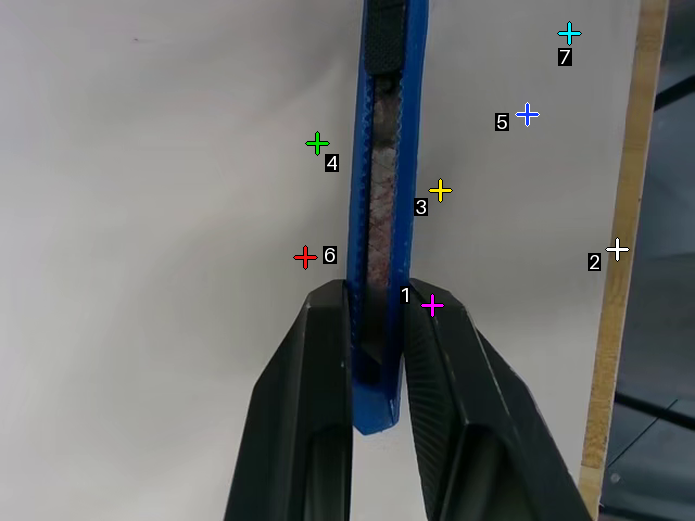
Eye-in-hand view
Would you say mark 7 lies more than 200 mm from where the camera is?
No
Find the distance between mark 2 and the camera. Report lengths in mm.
Depth: 100 mm.
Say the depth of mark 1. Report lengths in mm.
77 mm from the camera.
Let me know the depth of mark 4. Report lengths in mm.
Estimated at 102 mm.
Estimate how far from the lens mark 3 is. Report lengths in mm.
Depth: 103 mm.
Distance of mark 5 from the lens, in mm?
101 mm or so.
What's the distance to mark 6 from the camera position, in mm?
About 105 mm.
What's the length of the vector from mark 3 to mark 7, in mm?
Close to 48 mm.
